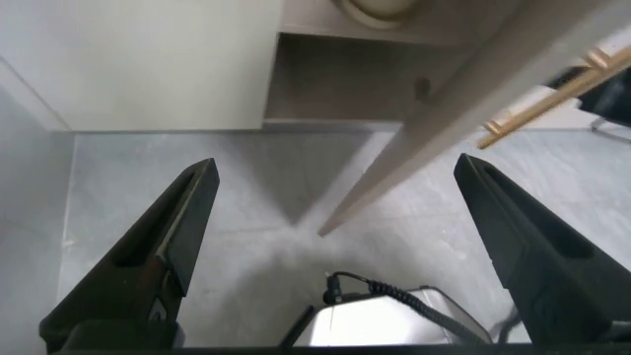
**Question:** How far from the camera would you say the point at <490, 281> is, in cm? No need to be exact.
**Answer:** The depth is 89 cm.

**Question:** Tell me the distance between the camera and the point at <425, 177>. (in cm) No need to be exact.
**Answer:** Maybe 97 cm.

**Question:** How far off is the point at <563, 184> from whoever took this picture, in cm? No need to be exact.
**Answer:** It's 113 cm away.

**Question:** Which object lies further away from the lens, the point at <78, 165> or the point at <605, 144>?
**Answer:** The point at <605, 144> is deeper.

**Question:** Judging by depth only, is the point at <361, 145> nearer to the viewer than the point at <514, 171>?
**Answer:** Yes.

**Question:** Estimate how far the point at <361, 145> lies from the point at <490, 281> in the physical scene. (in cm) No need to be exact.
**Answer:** Looks like 54 cm.

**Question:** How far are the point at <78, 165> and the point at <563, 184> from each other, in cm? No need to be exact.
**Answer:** About 152 cm, straight-line.

